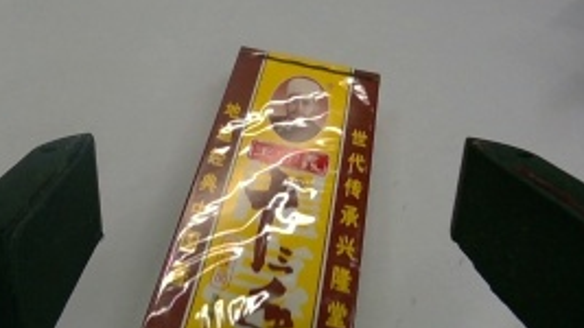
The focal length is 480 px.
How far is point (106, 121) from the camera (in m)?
0.204
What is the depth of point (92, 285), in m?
0.164
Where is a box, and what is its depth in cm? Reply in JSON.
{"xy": [250, 315], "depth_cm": 13.6}
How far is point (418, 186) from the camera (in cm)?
18.9
